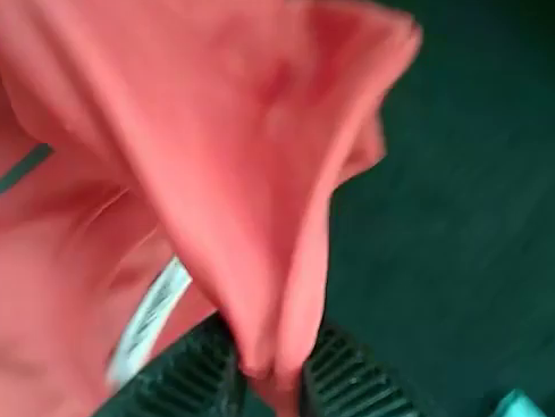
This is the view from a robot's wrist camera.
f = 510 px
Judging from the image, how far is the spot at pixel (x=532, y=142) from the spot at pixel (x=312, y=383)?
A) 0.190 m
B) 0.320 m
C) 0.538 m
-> A)
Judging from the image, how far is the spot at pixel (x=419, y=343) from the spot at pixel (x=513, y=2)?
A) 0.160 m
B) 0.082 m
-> A)
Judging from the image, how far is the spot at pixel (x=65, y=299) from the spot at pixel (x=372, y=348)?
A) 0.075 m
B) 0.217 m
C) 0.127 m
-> C)
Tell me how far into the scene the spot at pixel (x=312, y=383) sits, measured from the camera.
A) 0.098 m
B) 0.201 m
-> A)
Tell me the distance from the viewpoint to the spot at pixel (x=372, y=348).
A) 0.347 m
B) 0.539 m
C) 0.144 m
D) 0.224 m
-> D)
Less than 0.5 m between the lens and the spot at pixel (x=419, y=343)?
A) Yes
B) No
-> A)
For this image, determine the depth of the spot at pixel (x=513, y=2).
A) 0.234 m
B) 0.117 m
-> A)
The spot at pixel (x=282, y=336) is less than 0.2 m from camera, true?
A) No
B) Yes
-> B)
